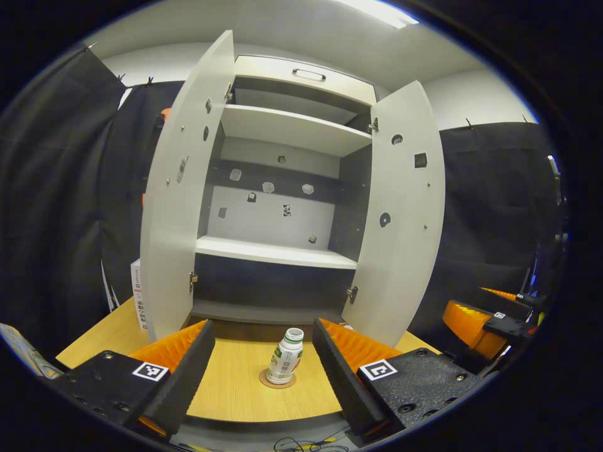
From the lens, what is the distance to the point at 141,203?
76.5 centimetres

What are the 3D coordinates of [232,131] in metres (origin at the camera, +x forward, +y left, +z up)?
(0.638, 0.242, 0.403)

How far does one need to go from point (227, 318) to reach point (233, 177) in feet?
1.92

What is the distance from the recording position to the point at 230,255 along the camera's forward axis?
1.563ft

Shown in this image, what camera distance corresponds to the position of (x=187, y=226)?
363 mm

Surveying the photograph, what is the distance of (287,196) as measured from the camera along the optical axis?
810 mm

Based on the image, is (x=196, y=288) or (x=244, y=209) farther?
(x=244, y=209)

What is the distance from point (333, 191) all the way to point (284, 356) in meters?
0.73

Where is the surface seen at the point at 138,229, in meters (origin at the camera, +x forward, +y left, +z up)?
(0.773, 0.818, -0.017)

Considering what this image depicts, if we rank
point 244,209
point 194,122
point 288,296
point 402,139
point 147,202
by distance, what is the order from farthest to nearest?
1. point 244,209
2. point 288,296
3. point 402,139
4. point 194,122
5. point 147,202

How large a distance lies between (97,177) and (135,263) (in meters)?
0.72

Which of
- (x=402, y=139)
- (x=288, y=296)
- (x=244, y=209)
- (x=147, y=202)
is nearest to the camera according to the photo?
(x=147, y=202)

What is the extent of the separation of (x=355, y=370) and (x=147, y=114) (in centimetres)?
133.9

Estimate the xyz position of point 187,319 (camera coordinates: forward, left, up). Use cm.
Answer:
(38.5, 26.9, -26.5)

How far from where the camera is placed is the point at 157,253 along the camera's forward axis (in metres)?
0.23

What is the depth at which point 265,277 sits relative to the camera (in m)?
0.75

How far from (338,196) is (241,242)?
1.504 feet

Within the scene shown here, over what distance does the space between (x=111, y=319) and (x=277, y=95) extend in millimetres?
1080

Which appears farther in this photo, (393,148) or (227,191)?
(227,191)

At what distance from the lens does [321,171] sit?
846 mm

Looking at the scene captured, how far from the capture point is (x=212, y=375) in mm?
322

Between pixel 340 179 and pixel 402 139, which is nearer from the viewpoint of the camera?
pixel 402 139

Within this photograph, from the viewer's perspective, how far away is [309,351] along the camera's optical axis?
0.51 meters
